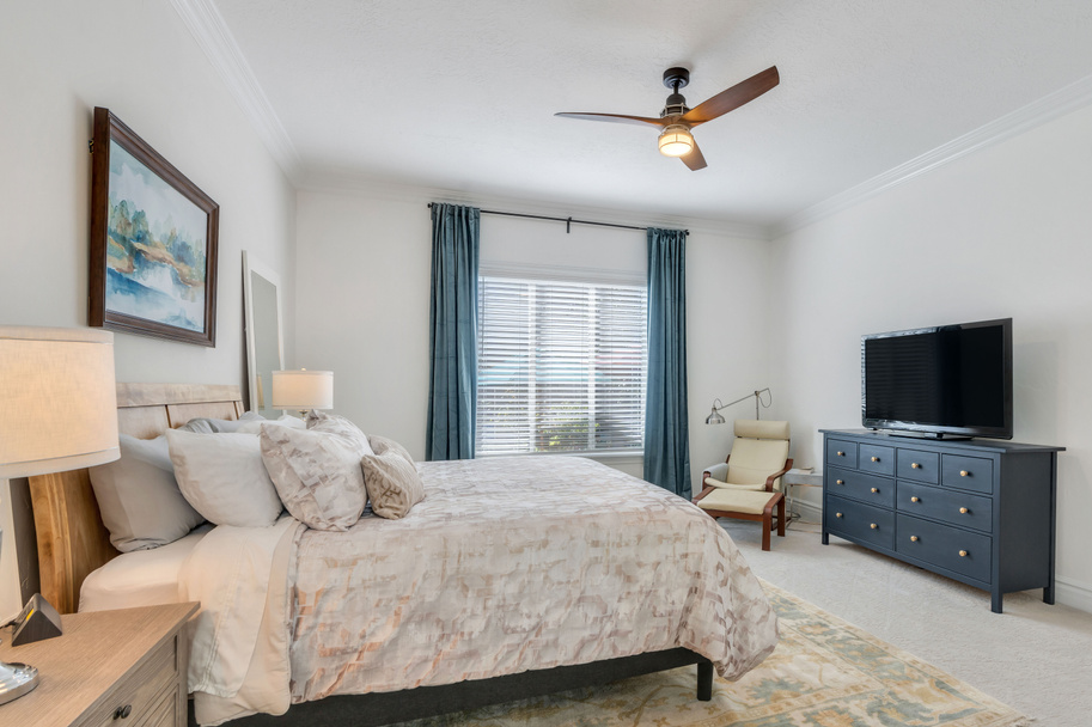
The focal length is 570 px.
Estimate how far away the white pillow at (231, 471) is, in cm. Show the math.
Opposite edges: (166, 431), (274, 522)
True span ≈ 43.2 cm
Span in pixels = sqrt((274 - 166)^2 + (522 - 431)^2) = 141 px
Distance from the camera = focal length * true span / span in pixels = 570 * 43.2 / 141 = 174.6 cm
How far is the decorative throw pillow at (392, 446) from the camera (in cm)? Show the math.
Opposite edges: (369, 436), (413, 465)
True span ≈ 25.7 cm
Span in pixels = sqrt((413 - 369)^2 + (465 - 436)^2) = 53 px
Distance from the camera = focal length * true span / span in pixels = 570 * 25.7 / 53 = 276.4 cm
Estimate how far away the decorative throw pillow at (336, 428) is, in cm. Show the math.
Opposite edges: (306, 417), (373, 451)
True span ≈ 32.6 cm
Span in pixels = sqrt((373 - 306)^2 + (451 - 417)^2) = 75 px
Distance from the camera = focal length * true span / span in pixels = 570 * 32.6 / 75 = 247.8 cm
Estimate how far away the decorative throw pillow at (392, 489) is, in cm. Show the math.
Opposite edges: (386, 452), (400, 518)
True span ≈ 23.7 cm
Span in pixels = sqrt((400 - 386)^2 + (518 - 452)^2) = 67 px
Distance from the camera = focal length * true span / span in pixels = 570 * 23.7 / 67 = 201.6 cm
